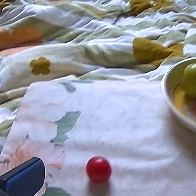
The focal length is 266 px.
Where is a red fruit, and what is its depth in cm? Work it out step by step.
Pixel: (98, 169)
Edge pixels: (98, 156), (98, 184)
Apparent span = 184 − 156 = 28 px
Physical span ≈ 3.2 cm
Depth = focal length × physical span / apparent span = 266 × 3.2 / 28 = 30.4 cm
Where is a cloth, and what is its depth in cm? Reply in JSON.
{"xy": [129, 135], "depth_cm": 35.8}
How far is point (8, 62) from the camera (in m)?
0.751
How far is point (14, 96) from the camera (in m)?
0.696
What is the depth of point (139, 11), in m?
1.139
